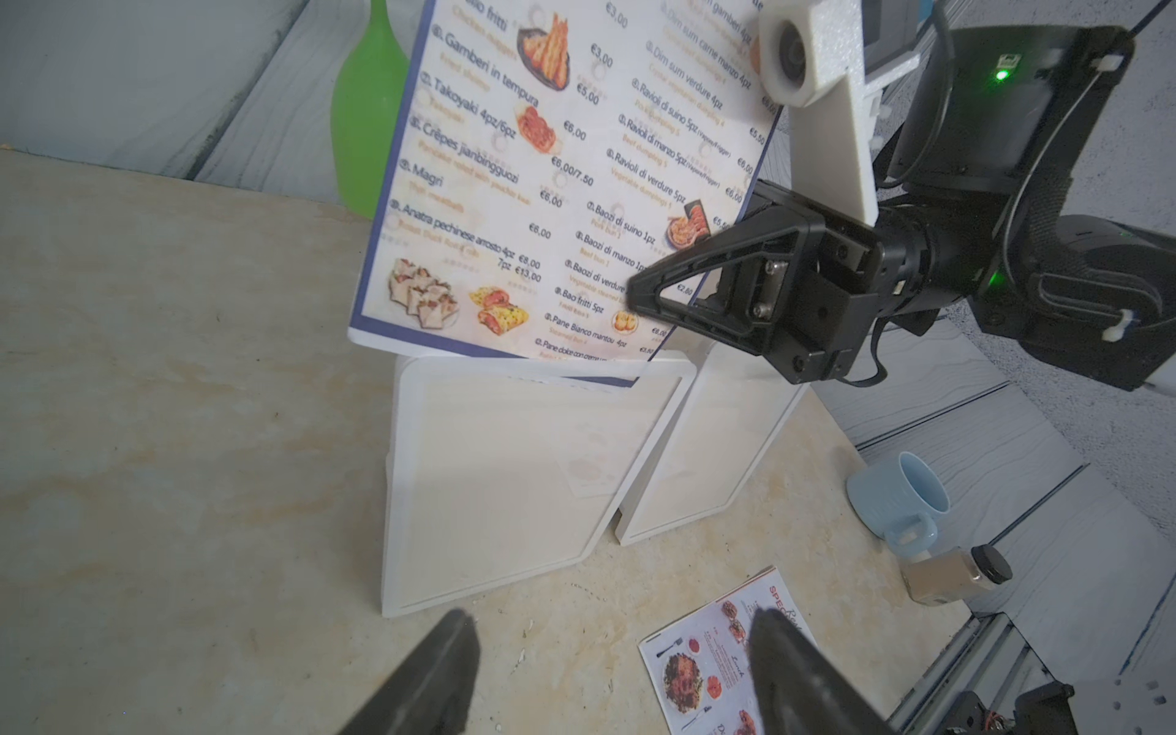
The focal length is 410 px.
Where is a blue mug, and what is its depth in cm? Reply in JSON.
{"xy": [896, 491], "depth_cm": 55.4}
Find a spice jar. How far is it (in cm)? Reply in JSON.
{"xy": [953, 575], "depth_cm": 50.8}
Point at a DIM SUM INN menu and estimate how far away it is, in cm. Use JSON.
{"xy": [590, 118], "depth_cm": 15.0}
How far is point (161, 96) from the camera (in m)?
0.372
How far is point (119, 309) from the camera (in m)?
0.323
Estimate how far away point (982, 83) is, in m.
0.177
